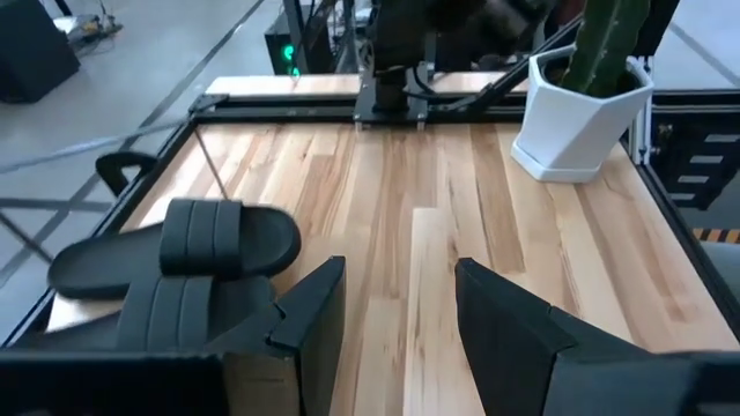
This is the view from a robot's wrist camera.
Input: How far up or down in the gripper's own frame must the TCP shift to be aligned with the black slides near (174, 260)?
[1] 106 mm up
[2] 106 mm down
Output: 2
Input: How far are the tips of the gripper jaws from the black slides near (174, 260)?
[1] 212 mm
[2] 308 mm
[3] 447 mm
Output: 2
